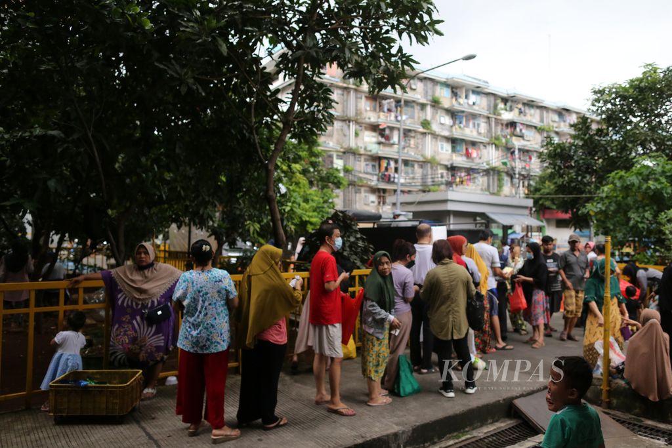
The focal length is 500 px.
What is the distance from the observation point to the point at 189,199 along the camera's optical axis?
8.06 meters

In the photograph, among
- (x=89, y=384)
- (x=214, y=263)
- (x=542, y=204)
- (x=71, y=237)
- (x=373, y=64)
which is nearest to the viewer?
(x=89, y=384)

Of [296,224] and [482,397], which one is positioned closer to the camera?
[482,397]

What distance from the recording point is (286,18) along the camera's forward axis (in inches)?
237

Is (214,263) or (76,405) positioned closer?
(76,405)

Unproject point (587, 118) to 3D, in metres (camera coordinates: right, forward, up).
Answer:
(9.82, 19.59, 4.13)

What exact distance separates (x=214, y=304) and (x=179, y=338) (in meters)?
0.42

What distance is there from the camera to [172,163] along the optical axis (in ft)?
21.0

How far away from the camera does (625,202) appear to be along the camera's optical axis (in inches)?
447

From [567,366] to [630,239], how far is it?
10.3m

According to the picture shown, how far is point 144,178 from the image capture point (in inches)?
244

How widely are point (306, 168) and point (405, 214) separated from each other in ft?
22.2

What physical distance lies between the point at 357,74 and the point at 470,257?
289cm

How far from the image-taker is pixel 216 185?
795 cm

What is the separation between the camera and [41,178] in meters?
4.95

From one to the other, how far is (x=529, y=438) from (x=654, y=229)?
800 centimetres

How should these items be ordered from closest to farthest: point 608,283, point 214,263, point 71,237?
point 608,283
point 71,237
point 214,263

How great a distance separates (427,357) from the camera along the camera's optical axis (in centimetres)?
605

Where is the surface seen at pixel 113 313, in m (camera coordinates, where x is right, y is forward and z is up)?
(-2.07, 4.67, -0.83)

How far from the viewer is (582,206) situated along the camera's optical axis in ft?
61.6

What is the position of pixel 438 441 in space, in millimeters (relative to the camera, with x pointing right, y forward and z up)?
(937, 4570, -1982)

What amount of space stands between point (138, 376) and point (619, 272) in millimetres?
5990
